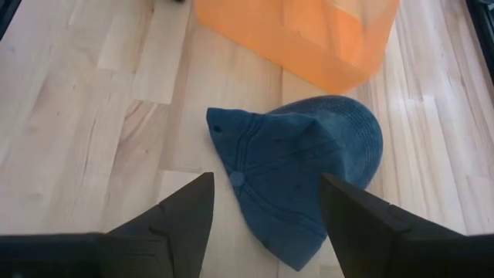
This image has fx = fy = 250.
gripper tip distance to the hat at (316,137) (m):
0.157
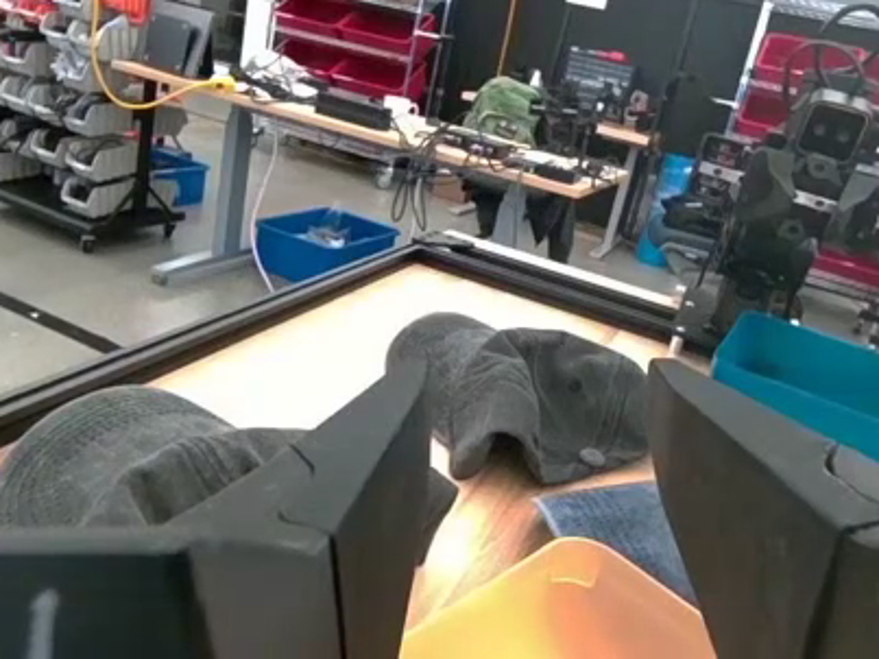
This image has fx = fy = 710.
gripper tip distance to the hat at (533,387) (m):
0.382
